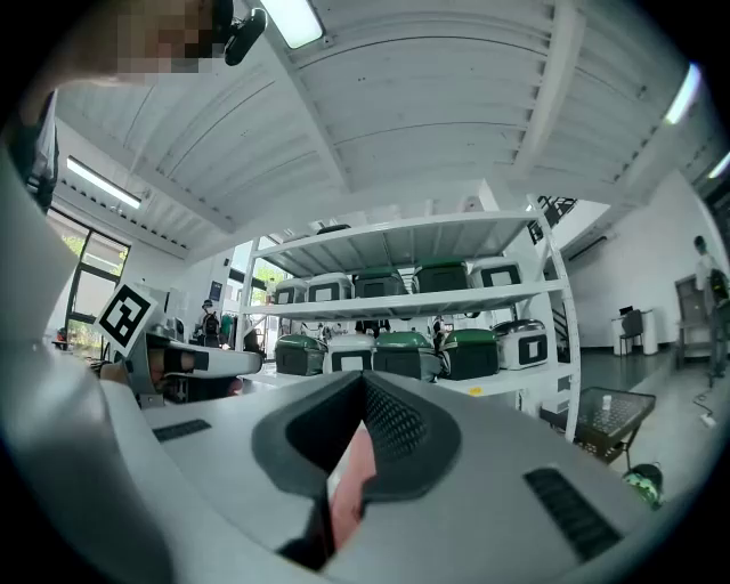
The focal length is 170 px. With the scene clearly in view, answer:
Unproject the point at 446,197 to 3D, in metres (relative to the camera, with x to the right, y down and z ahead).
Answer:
(0.855, -0.987, 1.596)

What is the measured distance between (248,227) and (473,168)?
2.94 m

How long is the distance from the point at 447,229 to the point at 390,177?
1.12 meters

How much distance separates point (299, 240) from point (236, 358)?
1.02 metres

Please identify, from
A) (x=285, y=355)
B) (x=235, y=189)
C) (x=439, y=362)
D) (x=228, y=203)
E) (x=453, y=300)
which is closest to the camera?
(x=453, y=300)

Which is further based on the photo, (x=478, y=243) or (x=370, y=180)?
(x=370, y=180)

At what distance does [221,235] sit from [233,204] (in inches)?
31.32

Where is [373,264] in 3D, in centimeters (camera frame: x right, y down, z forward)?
(6.5, -22.4, 141.3)

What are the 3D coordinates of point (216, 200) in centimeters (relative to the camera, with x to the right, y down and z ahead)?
(-199.8, -121.7, 171.2)

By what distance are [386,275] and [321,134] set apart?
3.994ft

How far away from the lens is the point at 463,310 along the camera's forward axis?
3.924 ft

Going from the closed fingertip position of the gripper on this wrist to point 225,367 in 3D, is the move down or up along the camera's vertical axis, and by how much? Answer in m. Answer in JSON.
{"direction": "down", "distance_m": 0.025}

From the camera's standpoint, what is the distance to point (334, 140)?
4.087ft

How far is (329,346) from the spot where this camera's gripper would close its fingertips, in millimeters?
925

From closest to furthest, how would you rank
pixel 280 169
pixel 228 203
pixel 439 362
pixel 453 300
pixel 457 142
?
pixel 453 300 → pixel 439 362 → pixel 457 142 → pixel 280 169 → pixel 228 203

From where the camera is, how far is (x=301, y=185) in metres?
1.74

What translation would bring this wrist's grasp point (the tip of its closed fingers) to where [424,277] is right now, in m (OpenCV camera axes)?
(0.319, -0.123, 0.772)

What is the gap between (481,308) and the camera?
115.4cm

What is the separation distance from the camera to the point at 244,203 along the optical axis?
1884mm

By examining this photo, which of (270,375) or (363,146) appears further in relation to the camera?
(363,146)

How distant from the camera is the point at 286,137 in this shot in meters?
1.16

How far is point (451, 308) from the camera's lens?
1144mm

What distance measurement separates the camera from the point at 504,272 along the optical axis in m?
0.83

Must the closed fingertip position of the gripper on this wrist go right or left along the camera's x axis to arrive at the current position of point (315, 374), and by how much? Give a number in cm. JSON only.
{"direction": "left", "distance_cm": 30.2}

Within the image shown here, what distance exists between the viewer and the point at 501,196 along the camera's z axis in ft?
3.95

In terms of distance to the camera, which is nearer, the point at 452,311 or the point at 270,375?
the point at 270,375

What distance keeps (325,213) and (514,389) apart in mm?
2149
